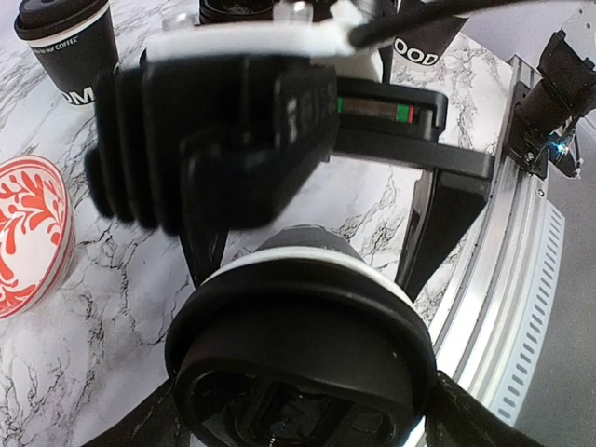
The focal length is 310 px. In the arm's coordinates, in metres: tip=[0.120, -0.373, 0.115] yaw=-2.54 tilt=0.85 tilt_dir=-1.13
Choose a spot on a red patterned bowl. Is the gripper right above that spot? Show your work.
Red patterned bowl: at (35, 213)
Where the gripper would land: (306, 393)
Gap right in the image ≈ -0.197 m
Gap up in the image ≈ 0.100 m
Image right, in the arm's axes = (cos(yaw), sin(yaw)) = (cos(-2.54), sin(-2.54)) = (-0.824, -0.566)
Image up, in the arm's axes = (-sin(yaw), cos(yaw)) = (0.566, -0.824)
Move = gap right × image right + gap up × image up = -0.197 × (-0.824, -0.566) + 0.100 × (0.566, -0.824) = (0.219, 0.029) m
Goal = tip + move = (0.120, -0.373) + (0.219, 0.029) = (0.339, -0.344) m
Distance to move = √(0.219² + 0.029²) = 0.221 m
Lined up (within 0.02 m)? 0.221 ≥ 0.02, so no
